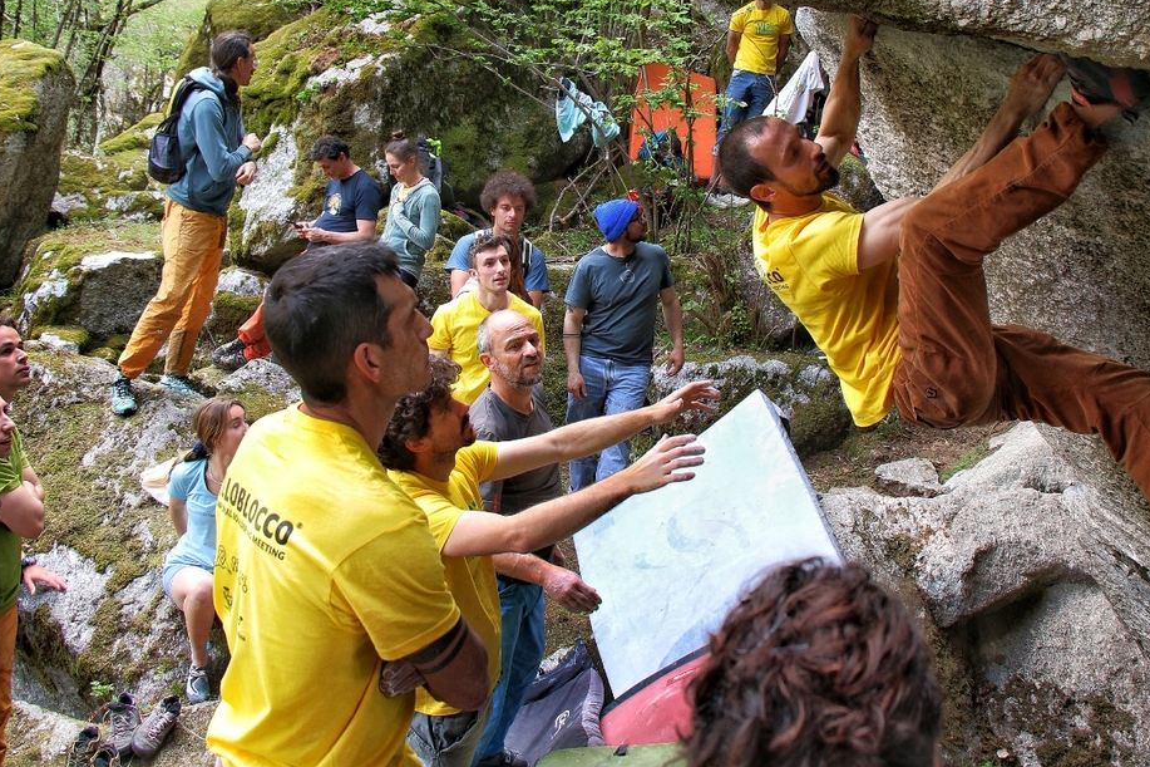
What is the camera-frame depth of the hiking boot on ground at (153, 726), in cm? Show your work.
Edge pixels: (176, 695), (137, 756)
Real size across the view ≈ 34.6 cm
Apparent size = √((176 − 137)² + (756 − 695)²) = 72 px
Focal length ≈ 1050 px
Depth = focal length × real size / apparent size = 1050 × 34.6 / 72 = 504.6 cm
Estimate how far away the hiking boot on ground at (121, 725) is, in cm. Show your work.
Edge pixels: (124, 692), (122, 758)
Real size across the view ≈ 32.1 cm
Apparent size = √((124 − 122)² + (758 − 692)²) = 66 px
Depth = focal length × real size / apparent size = 1050 × 32.1 / 66 = 510.7 cm
